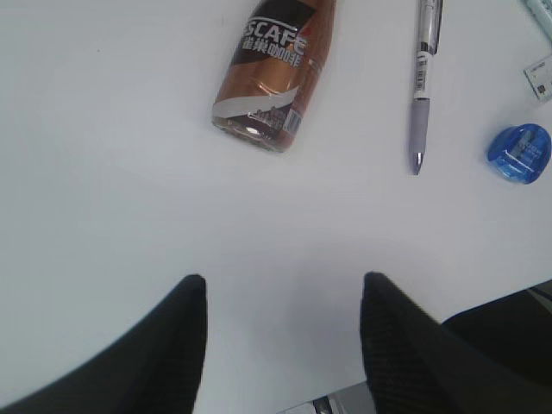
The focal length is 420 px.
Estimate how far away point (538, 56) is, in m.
0.322
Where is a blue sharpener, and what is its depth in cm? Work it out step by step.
Pixel: (521, 152)
Edges: (504, 178), (536, 125)
Size in pixels = sqrt((536 - 504)**2 + (178 - 125)**2) = 62 px
Physical size ~ 4.3 cm
Depth = focal length * physical size / size in pixels = 420 * 4.3 / 62 = 29.1 cm
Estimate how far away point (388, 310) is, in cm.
9.5
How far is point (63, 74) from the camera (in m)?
0.303
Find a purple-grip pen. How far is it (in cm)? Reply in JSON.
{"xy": [421, 86], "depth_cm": 30.9}
